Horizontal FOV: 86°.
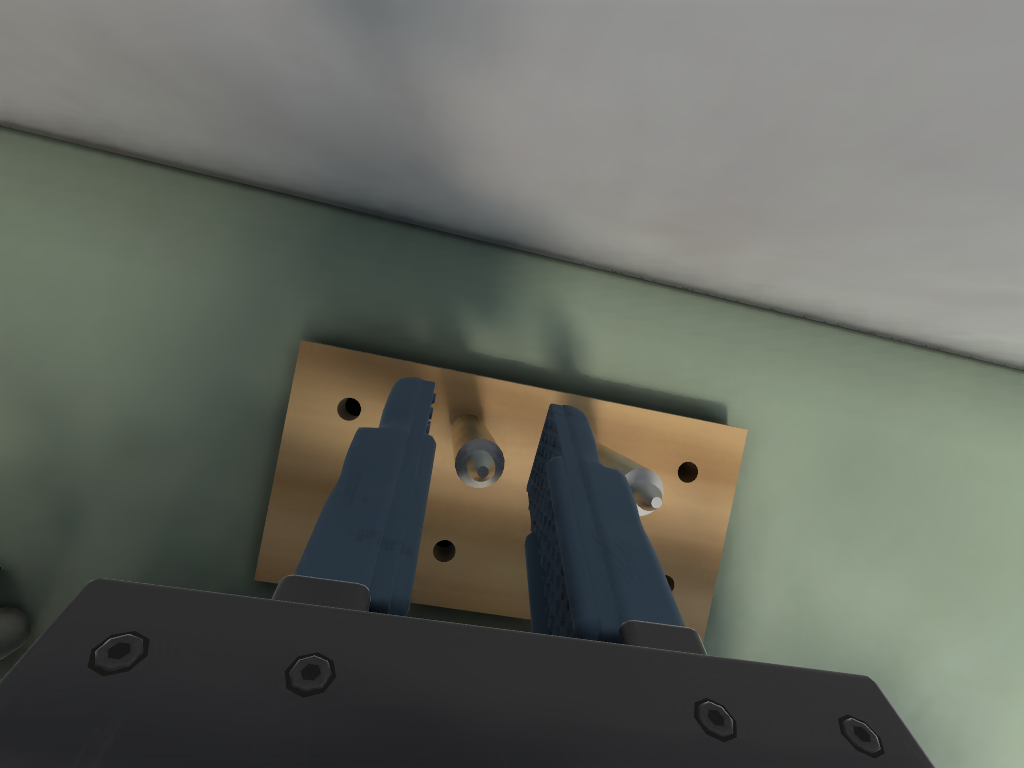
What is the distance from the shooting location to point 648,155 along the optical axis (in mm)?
127

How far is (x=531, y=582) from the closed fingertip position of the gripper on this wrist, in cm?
4.5

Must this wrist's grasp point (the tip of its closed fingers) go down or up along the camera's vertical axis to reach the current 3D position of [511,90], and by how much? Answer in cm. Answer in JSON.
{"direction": "up", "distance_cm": 7.4}

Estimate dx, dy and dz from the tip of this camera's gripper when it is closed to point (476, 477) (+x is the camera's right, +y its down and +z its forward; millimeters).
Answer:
(-1, 10, -8)

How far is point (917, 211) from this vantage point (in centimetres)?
12.7

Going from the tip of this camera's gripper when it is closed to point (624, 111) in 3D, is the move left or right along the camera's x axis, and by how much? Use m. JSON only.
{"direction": "right", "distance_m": 0.030}

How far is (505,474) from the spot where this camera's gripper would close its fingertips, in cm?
7.7

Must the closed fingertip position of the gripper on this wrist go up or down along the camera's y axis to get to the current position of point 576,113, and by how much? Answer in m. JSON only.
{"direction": "up", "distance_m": 0.071}

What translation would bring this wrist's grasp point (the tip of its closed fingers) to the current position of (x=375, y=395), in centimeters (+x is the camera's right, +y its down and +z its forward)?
(-4.6, -1.0, 6.6)

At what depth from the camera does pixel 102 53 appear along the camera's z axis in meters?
0.133

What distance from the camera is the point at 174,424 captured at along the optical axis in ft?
0.743

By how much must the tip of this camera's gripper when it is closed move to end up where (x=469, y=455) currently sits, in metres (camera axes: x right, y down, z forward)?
(-0.004, 0.006, 0.001)

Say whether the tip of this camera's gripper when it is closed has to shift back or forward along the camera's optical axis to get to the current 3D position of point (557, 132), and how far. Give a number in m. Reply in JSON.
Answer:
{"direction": "back", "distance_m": 0.028}

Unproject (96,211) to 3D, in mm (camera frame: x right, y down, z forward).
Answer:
(-166, -69, 220)

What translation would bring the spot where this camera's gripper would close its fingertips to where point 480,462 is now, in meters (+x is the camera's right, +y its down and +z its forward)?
(0.000, 0.006, -0.009)

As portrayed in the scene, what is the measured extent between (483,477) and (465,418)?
0.225 feet

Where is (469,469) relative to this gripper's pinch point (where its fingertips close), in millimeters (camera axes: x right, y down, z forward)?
(-3, 8, -6)

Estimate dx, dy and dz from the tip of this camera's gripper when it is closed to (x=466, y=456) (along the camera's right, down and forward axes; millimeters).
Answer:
(-5, 6, 1)
